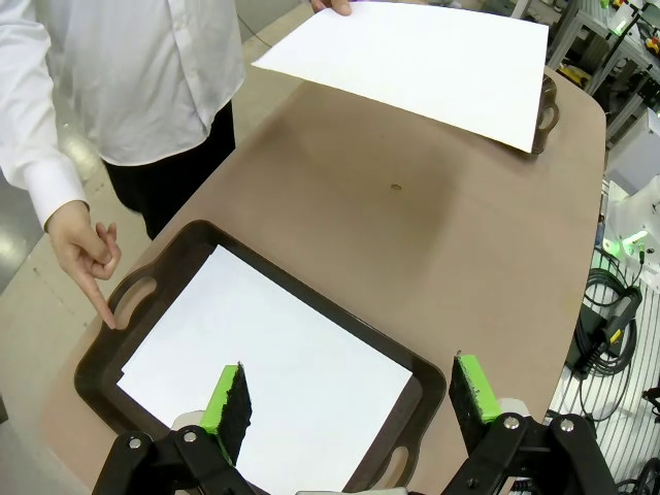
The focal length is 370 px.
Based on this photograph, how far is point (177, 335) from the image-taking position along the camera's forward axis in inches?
16.90

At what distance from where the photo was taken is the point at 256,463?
14.87 inches

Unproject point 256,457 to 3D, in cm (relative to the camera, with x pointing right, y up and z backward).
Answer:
(-8.4, -23.9, -38.1)

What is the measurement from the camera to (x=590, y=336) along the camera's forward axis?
2.041 ft

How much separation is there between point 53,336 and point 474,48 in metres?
1.62

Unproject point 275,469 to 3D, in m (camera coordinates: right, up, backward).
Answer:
(-0.061, -0.253, -0.378)

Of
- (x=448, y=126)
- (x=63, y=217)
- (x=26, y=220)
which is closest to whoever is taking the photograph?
(x=63, y=217)

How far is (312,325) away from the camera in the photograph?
45.1 centimetres

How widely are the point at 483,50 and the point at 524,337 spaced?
38.3 centimetres

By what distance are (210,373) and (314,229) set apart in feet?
0.77

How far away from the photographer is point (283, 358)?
0.43m

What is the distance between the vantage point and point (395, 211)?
0.53 metres

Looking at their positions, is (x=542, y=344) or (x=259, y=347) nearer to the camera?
(x=259, y=347)

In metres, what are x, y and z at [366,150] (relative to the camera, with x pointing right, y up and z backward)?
(0.060, 0.158, -0.572)

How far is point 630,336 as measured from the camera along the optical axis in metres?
0.63

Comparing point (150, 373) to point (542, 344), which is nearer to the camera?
point (150, 373)

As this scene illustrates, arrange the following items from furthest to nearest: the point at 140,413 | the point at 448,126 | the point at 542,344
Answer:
the point at 448,126, the point at 542,344, the point at 140,413

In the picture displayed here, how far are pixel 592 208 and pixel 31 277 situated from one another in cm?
193.1

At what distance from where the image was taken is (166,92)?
0.51 m

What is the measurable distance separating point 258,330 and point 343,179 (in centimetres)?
25.1

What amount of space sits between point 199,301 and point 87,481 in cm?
29.8

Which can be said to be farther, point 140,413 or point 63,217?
point 140,413

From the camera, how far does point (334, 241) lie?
50.4 cm
